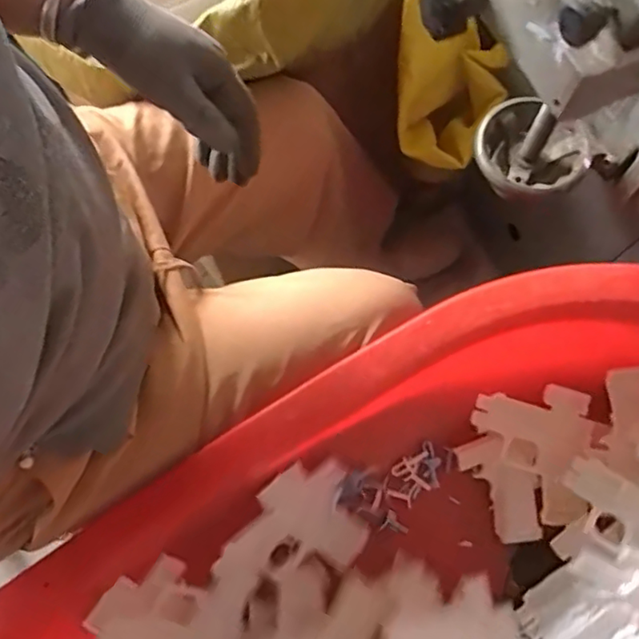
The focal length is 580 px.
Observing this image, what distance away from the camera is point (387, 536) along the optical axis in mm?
584

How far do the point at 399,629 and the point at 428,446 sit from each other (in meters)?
0.173

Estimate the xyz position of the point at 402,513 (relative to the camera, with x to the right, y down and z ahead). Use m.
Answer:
(0.085, 0.199, 0.591)

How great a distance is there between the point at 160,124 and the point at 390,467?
41.8 centimetres

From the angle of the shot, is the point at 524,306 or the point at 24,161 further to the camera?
the point at 524,306

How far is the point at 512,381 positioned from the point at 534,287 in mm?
125

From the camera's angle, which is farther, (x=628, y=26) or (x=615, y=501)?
(x=615, y=501)

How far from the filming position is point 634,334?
509 mm

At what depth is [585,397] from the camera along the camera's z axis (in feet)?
1.883

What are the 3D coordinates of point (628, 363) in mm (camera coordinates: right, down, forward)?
(288, 41, 539)

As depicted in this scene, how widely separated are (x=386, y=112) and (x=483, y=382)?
52.5cm

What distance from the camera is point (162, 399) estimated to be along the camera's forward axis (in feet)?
1.533

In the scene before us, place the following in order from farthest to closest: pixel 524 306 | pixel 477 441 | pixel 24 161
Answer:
pixel 477 441
pixel 524 306
pixel 24 161

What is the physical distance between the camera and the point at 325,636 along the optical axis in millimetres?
542

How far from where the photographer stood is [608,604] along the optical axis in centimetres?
50.6

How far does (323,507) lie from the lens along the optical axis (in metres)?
0.553

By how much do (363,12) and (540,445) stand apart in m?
0.495

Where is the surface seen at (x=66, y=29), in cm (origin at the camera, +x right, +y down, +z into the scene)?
(-16.4, -18.8, 37.5)

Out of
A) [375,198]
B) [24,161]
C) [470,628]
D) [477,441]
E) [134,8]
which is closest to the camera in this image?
[24,161]

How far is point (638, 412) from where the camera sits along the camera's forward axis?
547 mm

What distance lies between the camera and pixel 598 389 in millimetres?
566

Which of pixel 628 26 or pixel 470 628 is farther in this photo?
pixel 470 628

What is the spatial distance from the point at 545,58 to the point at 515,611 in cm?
47.4
